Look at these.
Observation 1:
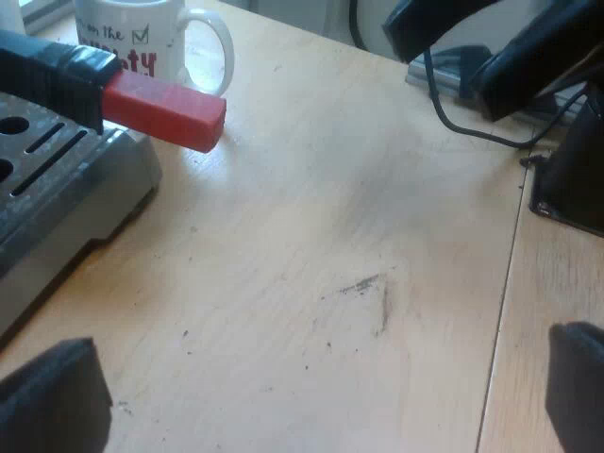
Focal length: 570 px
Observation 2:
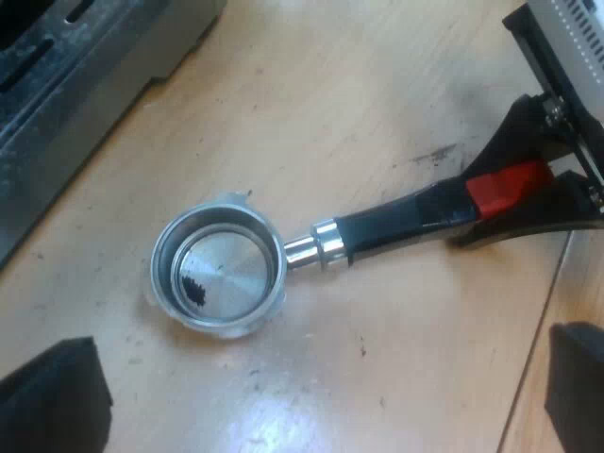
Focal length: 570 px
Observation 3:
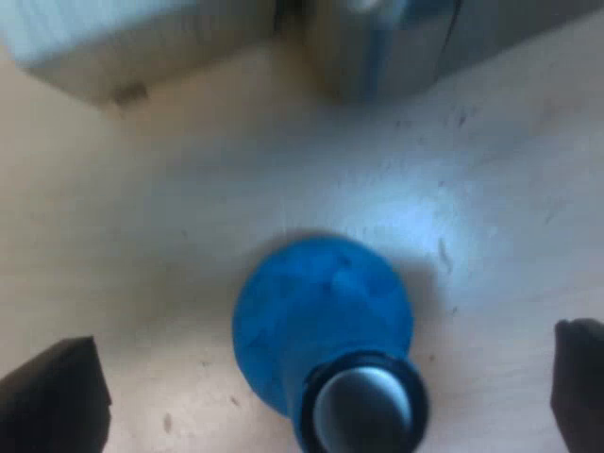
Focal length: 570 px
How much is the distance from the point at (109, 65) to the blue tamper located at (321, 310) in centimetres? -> 7.0 centimeters
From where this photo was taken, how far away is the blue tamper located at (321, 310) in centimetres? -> 13.1 centimeters
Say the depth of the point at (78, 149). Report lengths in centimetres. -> 15.4 centimeters
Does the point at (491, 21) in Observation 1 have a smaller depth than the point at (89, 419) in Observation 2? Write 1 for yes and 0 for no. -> 0
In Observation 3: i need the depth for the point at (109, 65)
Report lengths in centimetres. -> 12.0 centimeters
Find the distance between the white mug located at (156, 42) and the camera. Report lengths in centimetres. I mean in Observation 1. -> 42.7 centimeters
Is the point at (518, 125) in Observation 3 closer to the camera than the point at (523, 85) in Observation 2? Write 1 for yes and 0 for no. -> 1
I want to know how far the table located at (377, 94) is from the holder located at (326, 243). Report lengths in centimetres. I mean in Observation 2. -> 13.0 centimeters
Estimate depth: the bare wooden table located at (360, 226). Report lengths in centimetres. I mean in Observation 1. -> 42.0 centimeters
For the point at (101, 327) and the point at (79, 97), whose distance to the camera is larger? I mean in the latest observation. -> The point at (101, 327)
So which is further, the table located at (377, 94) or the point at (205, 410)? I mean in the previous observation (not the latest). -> The table located at (377, 94)
